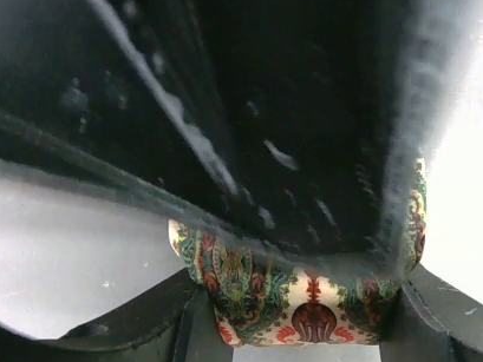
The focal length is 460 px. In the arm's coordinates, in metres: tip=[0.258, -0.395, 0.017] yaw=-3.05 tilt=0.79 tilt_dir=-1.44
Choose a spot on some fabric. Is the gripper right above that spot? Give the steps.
Fabric: pixel (267, 303)
Going straight down, the gripper lands at: (306, 245)
Error right in the image ≈ -0.005 m
Error up in the image ≈ -0.002 m
Image right, in the arm's axes = (cos(yaw), sin(yaw)) = (cos(-3.05), sin(-3.05)) = (-0.996, -0.091)
Image up, in the arm's axes = (-sin(yaw), cos(yaw)) = (0.091, -0.996)
Move = error right × image right + error up × image up = -0.005 × (-0.996, -0.091) + (-0.002) × (0.091, -0.996) = (0.005, 0.002) m
New position = tip + move = (0.258, -0.395) + (0.005, 0.002) = (0.263, -0.393) m
Length of the move = √(0.005² + 0.002²) = 0.005 m
Lined up (within 0.02 m)? 0.005 < 0.02, so yes
